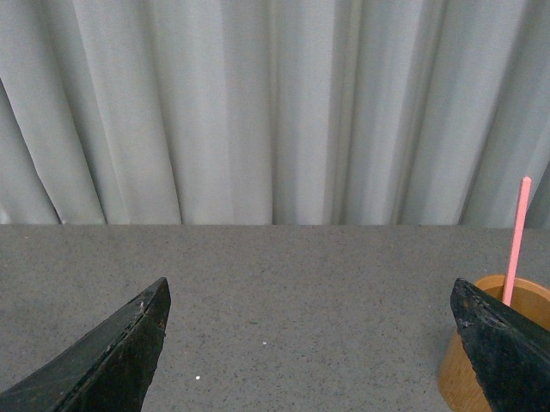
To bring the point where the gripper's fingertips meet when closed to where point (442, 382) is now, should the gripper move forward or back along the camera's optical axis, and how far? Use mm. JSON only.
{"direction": "forward", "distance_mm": 261}

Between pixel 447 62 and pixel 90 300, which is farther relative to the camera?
pixel 447 62

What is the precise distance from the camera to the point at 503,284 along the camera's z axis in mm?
324

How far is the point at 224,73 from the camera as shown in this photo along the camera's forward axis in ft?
1.612

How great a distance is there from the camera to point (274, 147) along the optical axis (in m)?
0.607

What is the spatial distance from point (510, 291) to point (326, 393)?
0.208 meters

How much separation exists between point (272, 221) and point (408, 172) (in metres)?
0.280

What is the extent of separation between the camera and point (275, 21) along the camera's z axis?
513 millimetres

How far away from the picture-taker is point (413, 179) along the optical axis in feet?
2.187

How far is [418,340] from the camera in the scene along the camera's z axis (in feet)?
1.372

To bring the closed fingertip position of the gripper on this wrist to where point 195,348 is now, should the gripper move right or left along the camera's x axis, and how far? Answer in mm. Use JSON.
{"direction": "left", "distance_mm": 104}

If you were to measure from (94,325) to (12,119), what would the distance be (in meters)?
0.352

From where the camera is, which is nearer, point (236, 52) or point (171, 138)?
point (236, 52)

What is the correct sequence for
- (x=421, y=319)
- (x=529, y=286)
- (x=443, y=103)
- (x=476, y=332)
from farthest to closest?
(x=443, y=103)
(x=421, y=319)
(x=529, y=286)
(x=476, y=332)

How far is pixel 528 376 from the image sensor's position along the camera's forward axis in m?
0.073

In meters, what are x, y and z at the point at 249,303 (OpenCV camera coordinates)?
(-0.036, 0.128, 0.470)

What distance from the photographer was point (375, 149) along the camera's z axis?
0.590 m

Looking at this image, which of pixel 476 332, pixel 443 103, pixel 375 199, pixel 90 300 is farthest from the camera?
pixel 375 199

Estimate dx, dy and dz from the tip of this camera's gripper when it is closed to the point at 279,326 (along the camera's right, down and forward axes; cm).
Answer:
(-0.3, 12.7, 33.7)

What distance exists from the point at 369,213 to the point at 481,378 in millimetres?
576

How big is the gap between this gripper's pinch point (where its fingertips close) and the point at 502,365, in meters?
0.052

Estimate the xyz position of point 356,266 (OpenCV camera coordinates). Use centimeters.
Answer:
(12.7, 8.9, 53.8)

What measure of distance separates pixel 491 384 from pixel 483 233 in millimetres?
619

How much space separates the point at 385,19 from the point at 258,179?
1.033 ft

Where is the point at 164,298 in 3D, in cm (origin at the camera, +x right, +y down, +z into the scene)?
(-3.1, 2.5, 9.6)

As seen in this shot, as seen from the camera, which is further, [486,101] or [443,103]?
[443,103]

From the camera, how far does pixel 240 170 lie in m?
0.581
